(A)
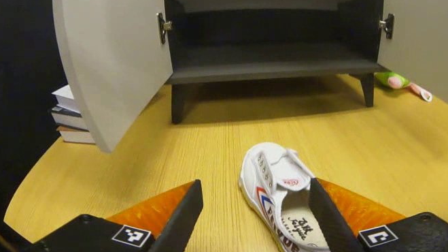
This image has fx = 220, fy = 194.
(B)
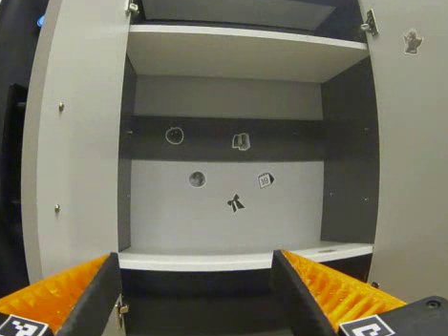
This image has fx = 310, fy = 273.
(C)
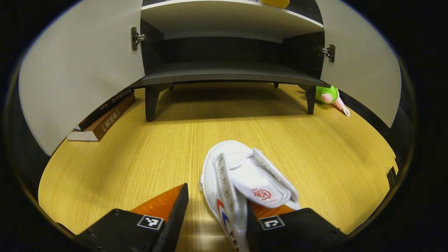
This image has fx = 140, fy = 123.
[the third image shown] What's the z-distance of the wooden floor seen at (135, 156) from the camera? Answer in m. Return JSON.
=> {"value_m": 0.219}
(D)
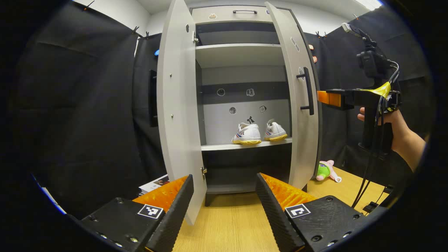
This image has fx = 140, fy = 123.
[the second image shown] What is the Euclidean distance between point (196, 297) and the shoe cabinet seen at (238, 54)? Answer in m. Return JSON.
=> {"value_m": 0.620}
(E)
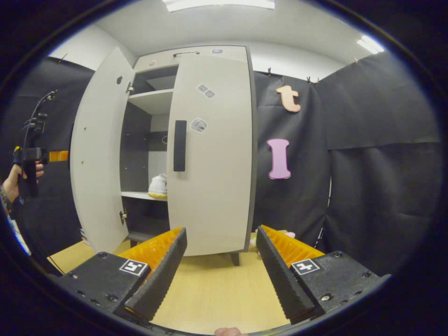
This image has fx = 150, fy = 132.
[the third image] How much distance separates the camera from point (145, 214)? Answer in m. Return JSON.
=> {"value_m": 0.075}
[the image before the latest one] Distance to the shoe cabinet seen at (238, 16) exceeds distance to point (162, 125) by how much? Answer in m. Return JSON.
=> {"value_m": 0.157}
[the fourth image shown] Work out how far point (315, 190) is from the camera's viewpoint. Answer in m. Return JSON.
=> {"value_m": 0.544}
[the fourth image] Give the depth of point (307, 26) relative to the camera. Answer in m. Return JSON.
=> {"value_m": 0.783}
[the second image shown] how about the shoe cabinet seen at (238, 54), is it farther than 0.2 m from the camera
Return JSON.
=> {"value": true}
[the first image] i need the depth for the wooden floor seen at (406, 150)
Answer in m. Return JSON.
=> {"value_m": 0.299}
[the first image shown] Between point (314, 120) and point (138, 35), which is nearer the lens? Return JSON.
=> {"value": "point (138, 35)"}
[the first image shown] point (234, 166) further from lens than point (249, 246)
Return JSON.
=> {"value": true}
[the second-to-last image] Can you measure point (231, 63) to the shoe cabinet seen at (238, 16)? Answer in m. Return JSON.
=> {"value_m": 0.296}
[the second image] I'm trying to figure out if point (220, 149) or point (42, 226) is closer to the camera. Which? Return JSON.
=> {"value": "point (42, 226)"}
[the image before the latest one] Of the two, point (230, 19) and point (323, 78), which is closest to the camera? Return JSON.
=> {"value": "point (230, 19)"}
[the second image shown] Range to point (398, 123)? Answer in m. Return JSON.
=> {"value_m": 0.436}
